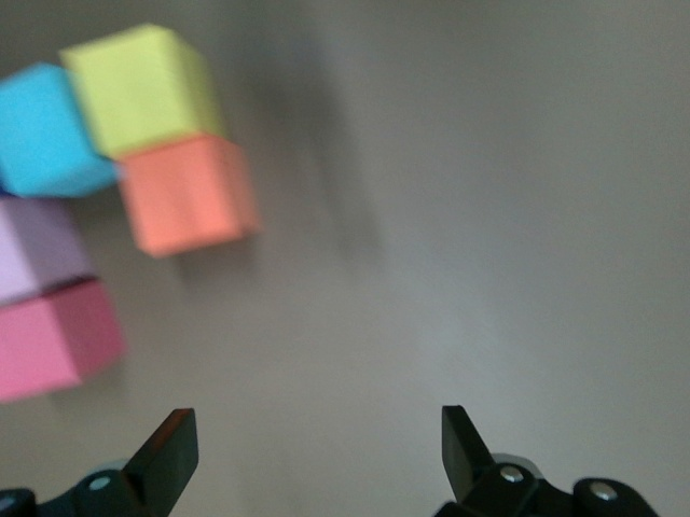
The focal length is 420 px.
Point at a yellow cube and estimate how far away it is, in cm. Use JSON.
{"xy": [142, 83], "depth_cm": 24.6}
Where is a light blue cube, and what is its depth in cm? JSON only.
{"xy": [49, 156], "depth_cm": 25.3}
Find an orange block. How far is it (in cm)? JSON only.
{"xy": [188, 194], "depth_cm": 26.1}
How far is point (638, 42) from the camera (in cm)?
28.8
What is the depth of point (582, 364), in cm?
32.6
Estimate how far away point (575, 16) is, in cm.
28.7
